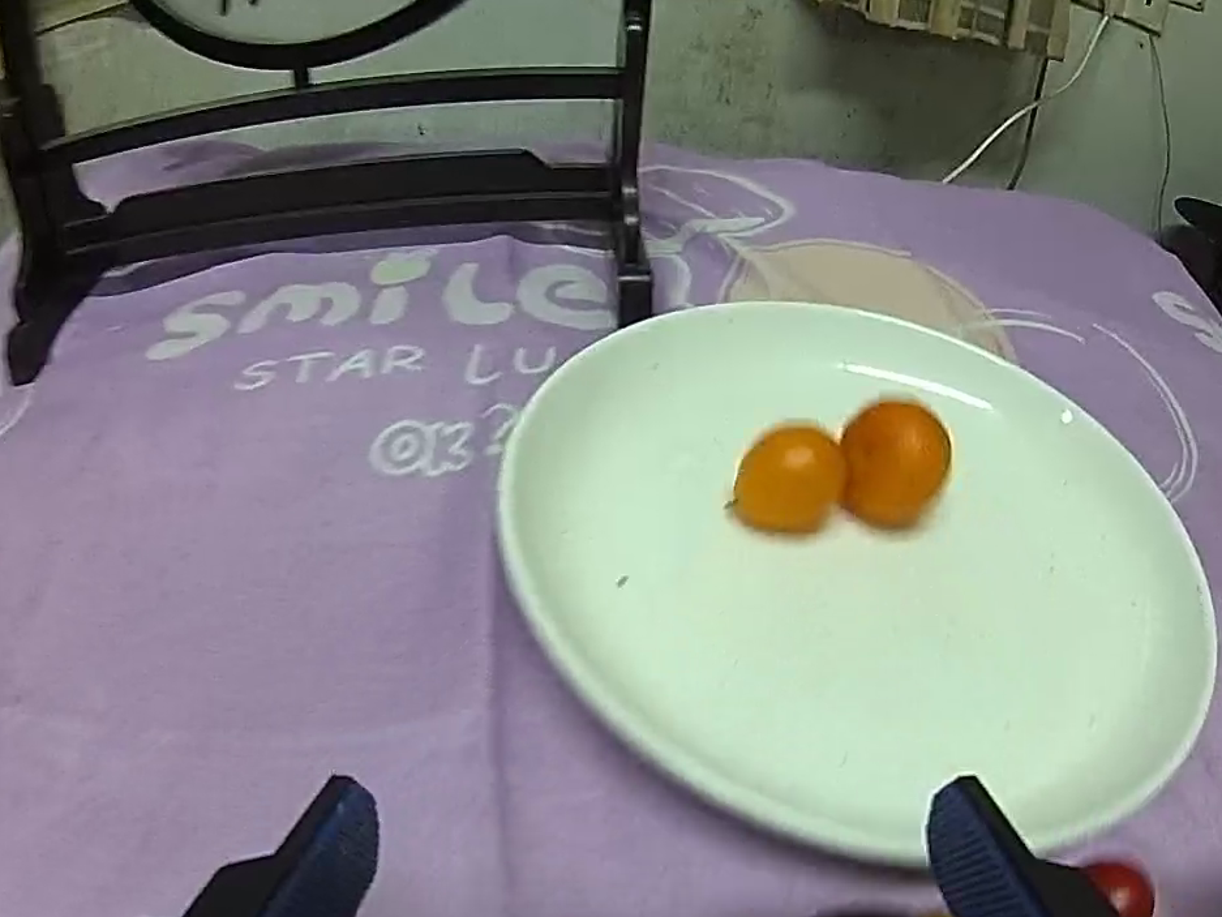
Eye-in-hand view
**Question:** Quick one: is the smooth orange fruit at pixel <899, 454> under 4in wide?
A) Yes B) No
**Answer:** A) Yes

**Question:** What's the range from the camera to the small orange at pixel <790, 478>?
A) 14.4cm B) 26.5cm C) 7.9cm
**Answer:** B) 26.5cm

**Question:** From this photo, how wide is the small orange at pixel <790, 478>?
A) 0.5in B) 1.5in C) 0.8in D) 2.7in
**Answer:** B) 1.5in

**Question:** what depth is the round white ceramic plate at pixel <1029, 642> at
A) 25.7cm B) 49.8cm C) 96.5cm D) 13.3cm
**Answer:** A) 25.7cm

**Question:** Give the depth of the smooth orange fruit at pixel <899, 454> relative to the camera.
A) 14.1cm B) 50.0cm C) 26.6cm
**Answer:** C) 26.6cm

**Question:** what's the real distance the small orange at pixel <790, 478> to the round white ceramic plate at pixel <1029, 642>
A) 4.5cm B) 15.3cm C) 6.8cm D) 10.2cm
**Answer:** D) 10.2cm

